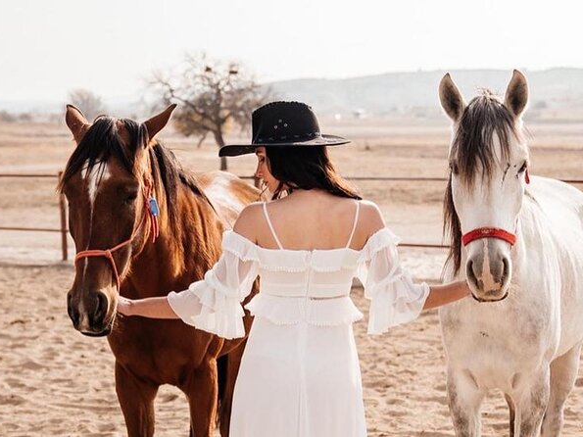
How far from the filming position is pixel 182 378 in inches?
158

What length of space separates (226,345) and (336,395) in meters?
1.73

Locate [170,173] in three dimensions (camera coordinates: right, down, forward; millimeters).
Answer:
(-517, -190, 3928)

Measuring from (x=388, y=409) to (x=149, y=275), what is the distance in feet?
7.91

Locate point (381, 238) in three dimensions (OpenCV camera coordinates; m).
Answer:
(0.26, 0.06, 2.68)

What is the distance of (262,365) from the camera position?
2729mm

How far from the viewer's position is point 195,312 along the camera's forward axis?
2805 mm

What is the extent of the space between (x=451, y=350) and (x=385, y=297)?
1.05 meters

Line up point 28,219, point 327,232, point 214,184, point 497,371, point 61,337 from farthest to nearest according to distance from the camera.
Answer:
point 28,219 → point 61,337 → point 214,184 → point 497,371 → point 327,232

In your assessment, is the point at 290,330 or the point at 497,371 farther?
the point at 497,371

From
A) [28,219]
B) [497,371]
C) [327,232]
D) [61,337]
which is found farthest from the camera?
[28,219]

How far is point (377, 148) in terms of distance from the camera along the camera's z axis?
41.8m

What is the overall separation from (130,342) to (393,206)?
48.7ft

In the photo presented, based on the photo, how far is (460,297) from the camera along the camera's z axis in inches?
113

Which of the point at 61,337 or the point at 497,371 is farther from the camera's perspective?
the point at 61,337

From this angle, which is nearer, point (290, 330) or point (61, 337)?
point (290, 330)

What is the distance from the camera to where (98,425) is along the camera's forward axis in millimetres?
5541

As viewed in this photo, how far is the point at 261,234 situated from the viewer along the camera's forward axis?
8.86 ft

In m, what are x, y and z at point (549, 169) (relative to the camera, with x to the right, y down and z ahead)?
(7.33, -1.38, 26.19)

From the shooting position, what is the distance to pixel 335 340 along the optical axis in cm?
275

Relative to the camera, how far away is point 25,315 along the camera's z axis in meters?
8.65

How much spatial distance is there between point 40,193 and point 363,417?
762 inches

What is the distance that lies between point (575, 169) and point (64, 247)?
18.3 metres
